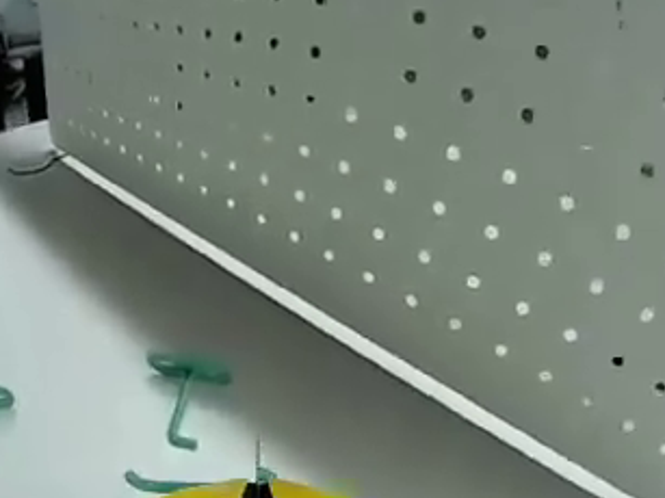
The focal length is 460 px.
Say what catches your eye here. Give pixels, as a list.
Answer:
- thin green hook [178,486]

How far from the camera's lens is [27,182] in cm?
37.3

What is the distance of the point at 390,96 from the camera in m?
0.19

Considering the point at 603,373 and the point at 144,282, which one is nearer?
the point at 603,373

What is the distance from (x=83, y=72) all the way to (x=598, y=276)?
39.5cm

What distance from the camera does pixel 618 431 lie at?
17.5 centimetres

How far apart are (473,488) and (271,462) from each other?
0.321 ft

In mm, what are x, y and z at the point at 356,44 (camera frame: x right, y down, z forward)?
(13, -90, 189)

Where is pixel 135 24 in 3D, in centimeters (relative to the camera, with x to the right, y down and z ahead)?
(-13.0, -15.9, 27.0)

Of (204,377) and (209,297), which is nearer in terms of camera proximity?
(204,377)

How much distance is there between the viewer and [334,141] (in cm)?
21.7

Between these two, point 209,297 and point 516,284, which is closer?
point 516,284

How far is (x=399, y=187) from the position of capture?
0.677ft

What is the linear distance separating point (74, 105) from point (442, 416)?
1.286 feet

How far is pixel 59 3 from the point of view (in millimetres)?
316

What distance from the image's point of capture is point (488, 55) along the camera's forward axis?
0.520 ft

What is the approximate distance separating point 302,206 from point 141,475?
0.517 ft

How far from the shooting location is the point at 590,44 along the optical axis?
133 millimetres
